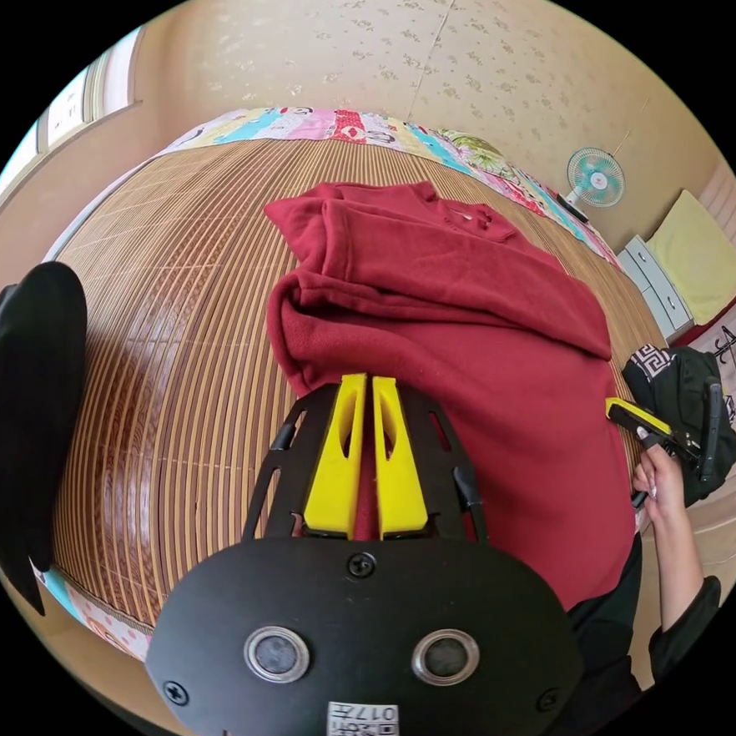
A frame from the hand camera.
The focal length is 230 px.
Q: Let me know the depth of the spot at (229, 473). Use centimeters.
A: 13.8
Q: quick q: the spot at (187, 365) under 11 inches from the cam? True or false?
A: true
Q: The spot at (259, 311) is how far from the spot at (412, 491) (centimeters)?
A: 19.8
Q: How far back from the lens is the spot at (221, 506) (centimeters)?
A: 12.6
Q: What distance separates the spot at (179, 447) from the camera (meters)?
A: 0.137
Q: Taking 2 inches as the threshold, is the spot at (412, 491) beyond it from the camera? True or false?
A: true
